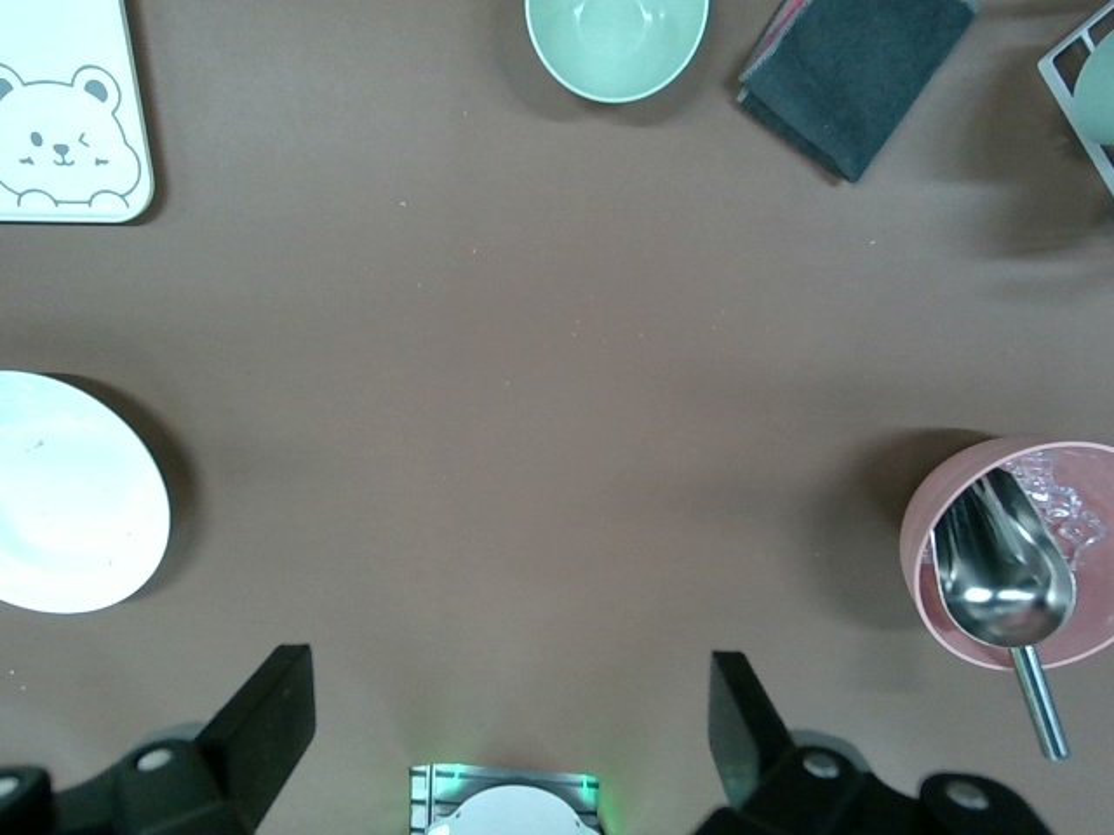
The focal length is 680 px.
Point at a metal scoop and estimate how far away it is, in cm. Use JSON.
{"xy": [1003, 583], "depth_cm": 53.5}
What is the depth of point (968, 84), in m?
0.505
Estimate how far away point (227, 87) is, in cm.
50.6
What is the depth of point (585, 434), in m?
0.586
